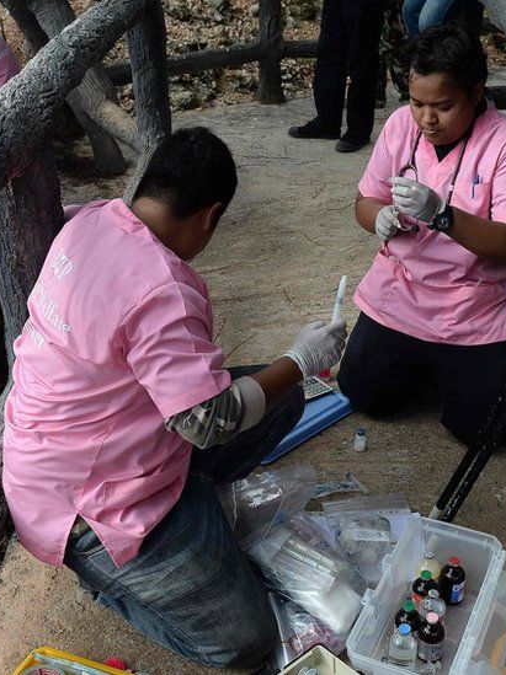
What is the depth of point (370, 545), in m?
2.43
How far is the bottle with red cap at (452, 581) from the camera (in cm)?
222.5
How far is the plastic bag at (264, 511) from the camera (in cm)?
256.1
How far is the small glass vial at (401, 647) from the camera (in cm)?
204.5
